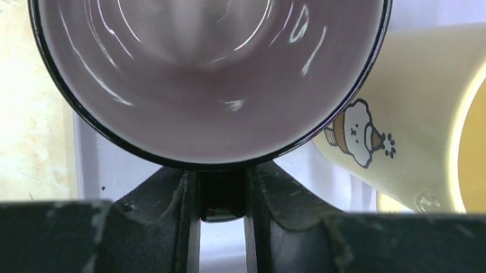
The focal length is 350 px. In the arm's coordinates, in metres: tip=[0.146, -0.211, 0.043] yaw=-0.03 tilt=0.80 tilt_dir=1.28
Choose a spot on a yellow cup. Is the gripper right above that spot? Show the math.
Yellow cup: pixel (420, 133)
Spot straight below the gripper: (208, 124)
Offset right in the image ≈ 0.052 m
Offset up in the image ≈ 0.011 m (measured in the arm's xy plane; from this camera angle, the point appears below the landing spot)
Image right, in the arm's axes = (cos(yaw), sin(yaw)) = (cos(-0.03), sin(-0.03)) = (1.000, -0.030)
Image up, in the arm's axes = (-sin(yaw), cos(yaw)) = (0.030, 1.000)
Move = offset right · image right + offset up · image up = 0.052 · (1.000, -0.030) + 0.011 · (0.030, 1.000) = (0.052, 0.009) m
Target = tip + move = (0.146, -0.211) + (0.052, 0.009) = (0.198, -0.202) m
Length of the move = √(0.052² + 0.009²) = 0.053 m
Lined up (within 0.02 m)? 0.053 ≥ 0.02, so no
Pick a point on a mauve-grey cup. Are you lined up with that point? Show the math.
Mauve-grey cup: pixel (210, 12)
Spot straight below the gripper: (208, 124)
Offset right in the image ≈ -0.008 m
Offset up in the image ≈ 0.052 m
Image right, in the arm's axes = (cos(yaw), sin(yaw)) = (cos(-0.03), sin(-0.03)) = (1.000, -0.030)
Image up, in the arm's axes = (-sin(yaw), cos(yaw)) = (0.030, 1.000)
Move = offset right · image right + offset up · image up = -0.008 · (1.000, -0.030) + 0.052 · (0.030, 1.000) = (-0.006, 0.052) m
Target = tip + move = (0.146, -0.211) + (-0.006, 0.052) = (0.140, -0.159) m
Length of the move = √((-0.006)² + 0.052²) = 0.052 m
Lined up (within 0.02 m)? 0.052 ≥ 0.02, so no
